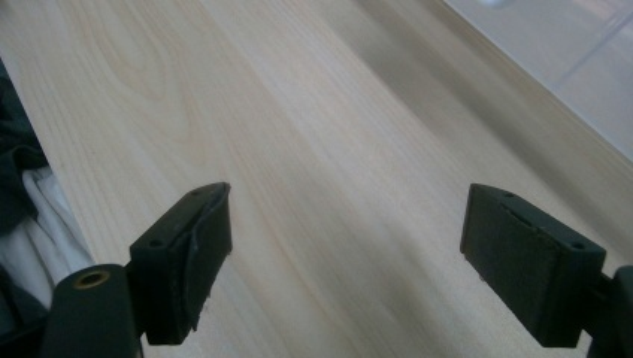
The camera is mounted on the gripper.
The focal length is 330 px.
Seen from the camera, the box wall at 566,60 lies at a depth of 15.7 centimetres.
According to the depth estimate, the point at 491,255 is 8.5 centimetres from the camera.
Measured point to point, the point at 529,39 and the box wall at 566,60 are 2.0 centimetres apart.
